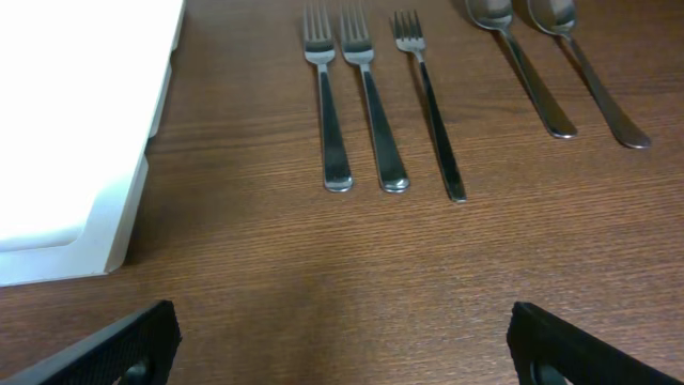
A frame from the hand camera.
In gripper coordinates, how is the metal fork seen at (x=409, y=39) offset from the fingertips (millimetres)? Reply in plain English.

Roughly 61mm right, 67mm up and 263mm forward.

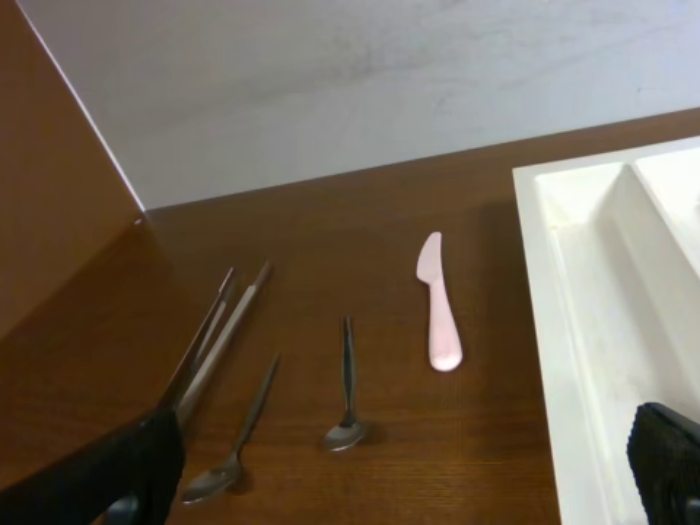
In gripper coordinates, how is the large metal spoon seen at (x=215, y=480) offset from the fingertips (millimetres)? Reply in plain English.

Roughly 116mm left, 168mm down and 125mm forward.

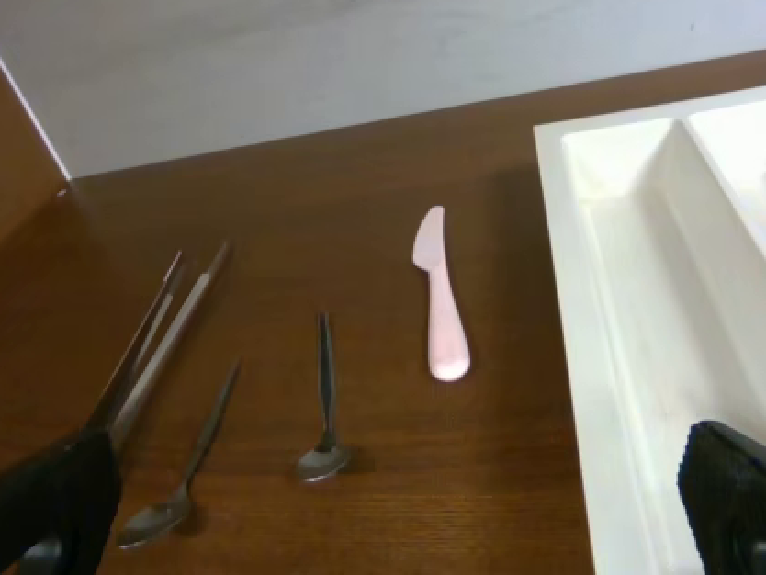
In gripper coordinates, how is the large metal spoon seen at (x=158, y=517) offset from the fingertips (millimetres)? Reply in plain English.

Roughly 116mm left, 168mm down and 126mm forward.

